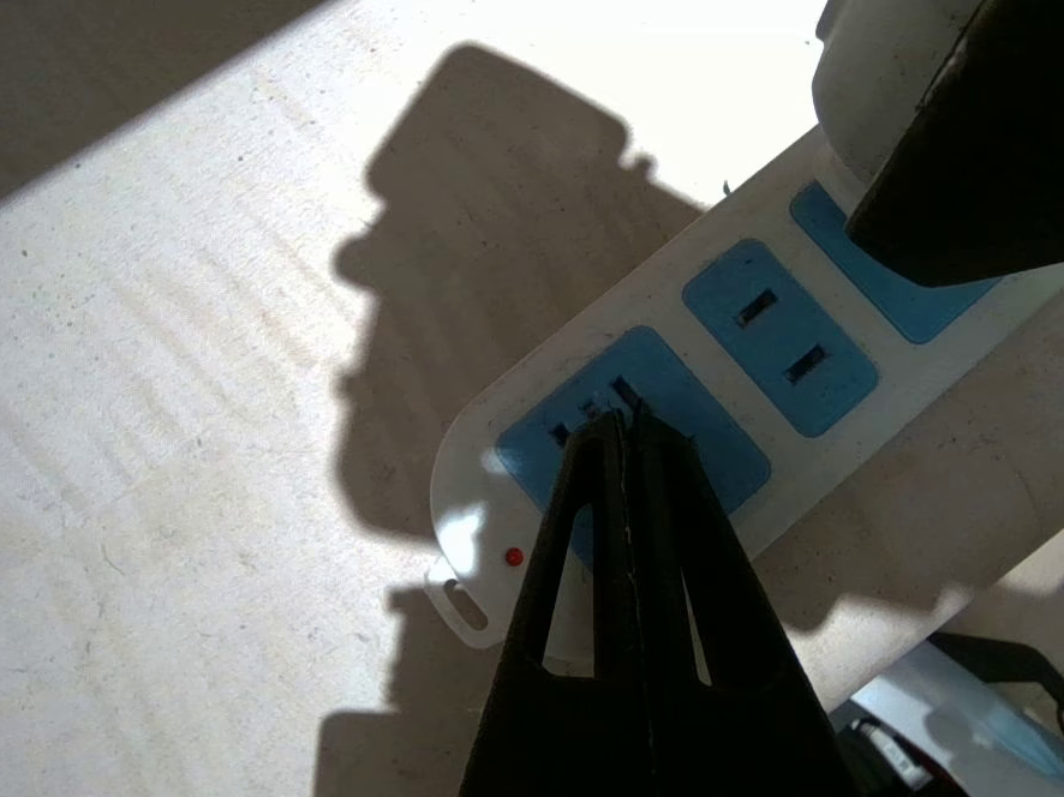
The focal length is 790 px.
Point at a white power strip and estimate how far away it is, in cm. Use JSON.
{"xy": [486, 514], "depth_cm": 15.6}
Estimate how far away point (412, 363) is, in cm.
17.8
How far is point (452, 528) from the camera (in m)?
0.158
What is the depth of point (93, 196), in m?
0.184
